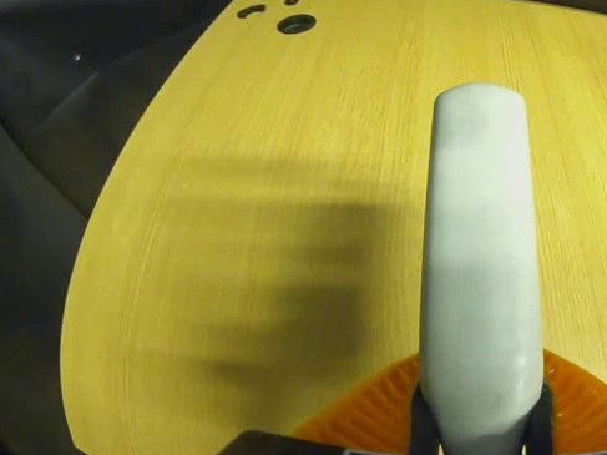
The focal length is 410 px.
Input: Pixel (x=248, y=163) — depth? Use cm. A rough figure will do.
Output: 39 cm.
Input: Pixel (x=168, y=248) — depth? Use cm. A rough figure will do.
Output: 36 cm.
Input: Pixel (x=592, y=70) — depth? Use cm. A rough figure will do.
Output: 36 cm.
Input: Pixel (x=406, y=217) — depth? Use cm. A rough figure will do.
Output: 32 cm.
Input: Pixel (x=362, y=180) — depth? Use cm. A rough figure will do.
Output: 35 cm.
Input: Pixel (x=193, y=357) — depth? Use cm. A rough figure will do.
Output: 31 cm.
